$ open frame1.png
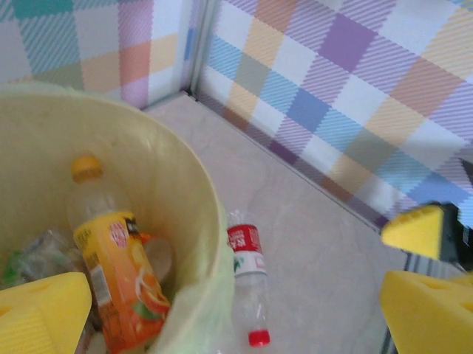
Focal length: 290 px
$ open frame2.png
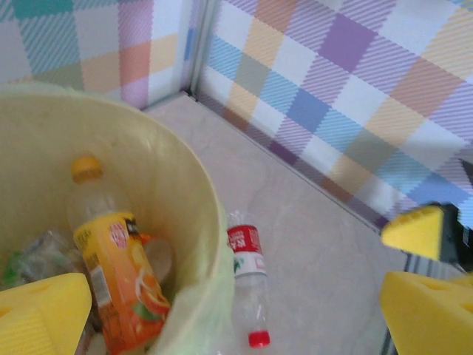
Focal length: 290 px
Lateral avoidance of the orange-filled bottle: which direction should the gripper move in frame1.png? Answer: right
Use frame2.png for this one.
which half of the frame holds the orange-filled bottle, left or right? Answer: left
